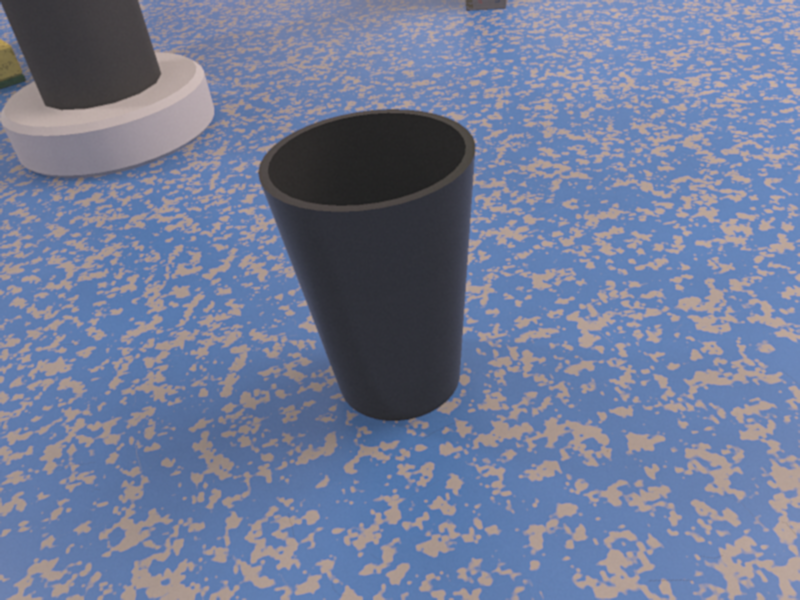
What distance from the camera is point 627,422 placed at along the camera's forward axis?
9.87 inches

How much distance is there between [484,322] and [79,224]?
0.247 m

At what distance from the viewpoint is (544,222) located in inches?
14.04

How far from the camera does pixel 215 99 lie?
0.538 metres

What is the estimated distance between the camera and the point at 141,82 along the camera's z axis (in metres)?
0.463

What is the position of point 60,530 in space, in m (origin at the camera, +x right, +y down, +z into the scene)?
(-0.114, 0.077, 0.241)

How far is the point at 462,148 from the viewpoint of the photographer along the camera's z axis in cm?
22.8

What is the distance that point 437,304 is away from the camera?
0.230 meters

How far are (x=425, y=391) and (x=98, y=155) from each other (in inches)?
11.68

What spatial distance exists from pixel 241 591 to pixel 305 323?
0.411ft

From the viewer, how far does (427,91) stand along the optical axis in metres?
0.505

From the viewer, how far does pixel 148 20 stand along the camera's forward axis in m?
0.732

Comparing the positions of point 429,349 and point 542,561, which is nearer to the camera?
point 542,561

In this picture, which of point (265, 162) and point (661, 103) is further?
point (661, 103)

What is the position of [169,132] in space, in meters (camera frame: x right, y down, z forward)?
(-0.147, -0.107, 0.458)

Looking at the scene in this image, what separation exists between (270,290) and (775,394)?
8.41 inches

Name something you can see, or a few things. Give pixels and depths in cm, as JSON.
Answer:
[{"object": "cup", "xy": [381, 252], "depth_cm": 20.7}]

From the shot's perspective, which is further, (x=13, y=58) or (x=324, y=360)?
(x=13, y=58)
